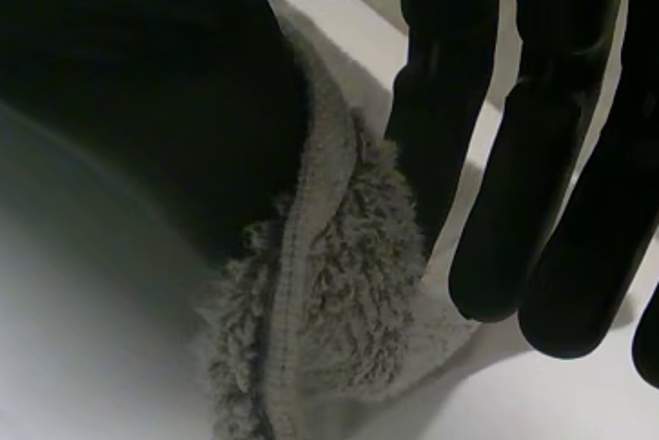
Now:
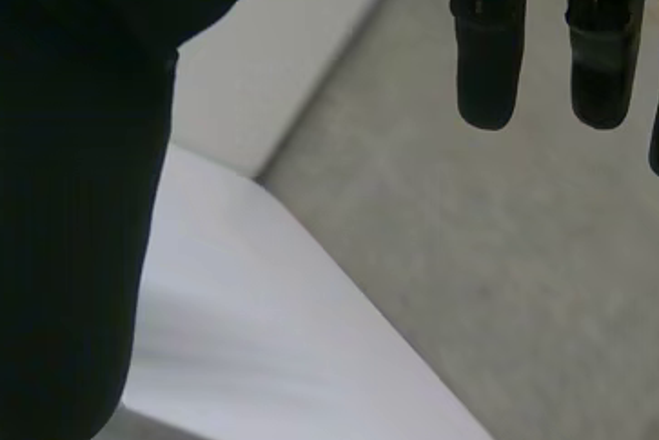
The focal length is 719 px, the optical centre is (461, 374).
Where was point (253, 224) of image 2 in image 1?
out of view
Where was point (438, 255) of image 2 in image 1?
out of view
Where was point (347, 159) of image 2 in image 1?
out of view
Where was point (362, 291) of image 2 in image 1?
out of view
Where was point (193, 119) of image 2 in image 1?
out of view
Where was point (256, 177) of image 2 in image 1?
out of view
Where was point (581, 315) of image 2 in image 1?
out of view
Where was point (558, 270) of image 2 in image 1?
out of view
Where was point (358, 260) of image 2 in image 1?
out of view
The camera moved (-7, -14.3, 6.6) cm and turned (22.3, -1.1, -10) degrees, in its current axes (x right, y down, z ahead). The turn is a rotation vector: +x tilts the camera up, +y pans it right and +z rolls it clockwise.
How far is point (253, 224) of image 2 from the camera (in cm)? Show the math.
Same point in image 1: out of view, so can't triangulate
Estimated depth ≈ 76.9 cm
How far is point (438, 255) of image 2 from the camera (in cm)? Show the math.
Same point in image 1: out of view, so can't triangulate
Estimated depth ≈ 77.0 cm
